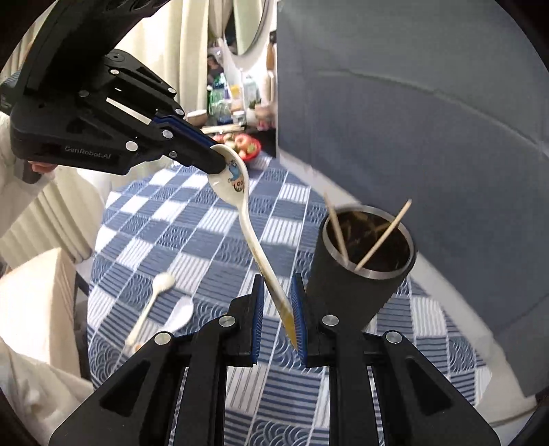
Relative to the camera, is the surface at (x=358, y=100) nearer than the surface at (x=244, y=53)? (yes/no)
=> yes
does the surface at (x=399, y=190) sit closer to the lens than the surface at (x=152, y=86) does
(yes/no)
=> no
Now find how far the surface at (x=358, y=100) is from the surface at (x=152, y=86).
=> 424 mm
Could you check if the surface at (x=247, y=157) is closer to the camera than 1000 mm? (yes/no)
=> yes
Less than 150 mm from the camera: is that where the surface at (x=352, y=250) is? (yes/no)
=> no
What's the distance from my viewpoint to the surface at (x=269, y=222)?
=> 456 mm
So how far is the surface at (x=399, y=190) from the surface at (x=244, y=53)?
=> 951 mm
